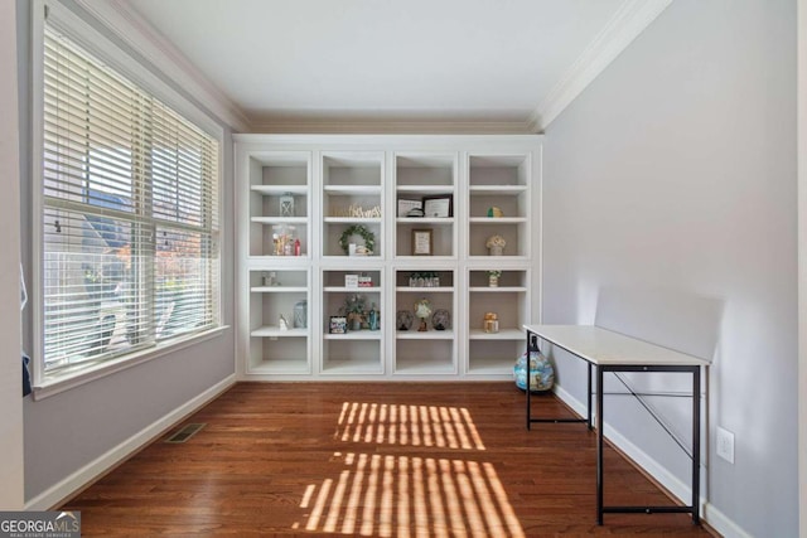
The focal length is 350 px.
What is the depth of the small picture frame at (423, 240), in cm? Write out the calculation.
Opposite edges: (422, 229), (422, 255)
Actual size ≈ 27.6 cm
Size in the image = 255 - 229 = 26 px
Depth = focal length * actual size / size in the image = 350 * 27.6 / 26 = 371.5 cm
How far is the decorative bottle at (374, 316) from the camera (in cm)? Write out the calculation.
Opposite edges: (373, 302), (373, 330)
Actual size ≈ 29.0 cm
Size in the image = 330 - 302 = 28 px
Depth = focal length * actual size / size in the image = 350 * 29.0 / 28 = 362.5 cm
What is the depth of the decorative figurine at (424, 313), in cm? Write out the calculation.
Opposite edges: (422, 299), (425, 331)
Actual size ≈ 33.7 cm
Size in the image = sqrt((425 - 422)^2 + (331 - 299)^2) = 32 px
Depth = focal length * actual size / size in the image = 350 * 33.7 / 32 = 368.6 cm
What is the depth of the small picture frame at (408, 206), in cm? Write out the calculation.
Opposite edges: (396, 208), (422, 208)
Actual size ≈ 26.2 cm
Size in the image = 422 - 396 = 26 px
Depth = focal length * actual size / size in the image = 350 * 26.2 / 26 = 352.7 cm
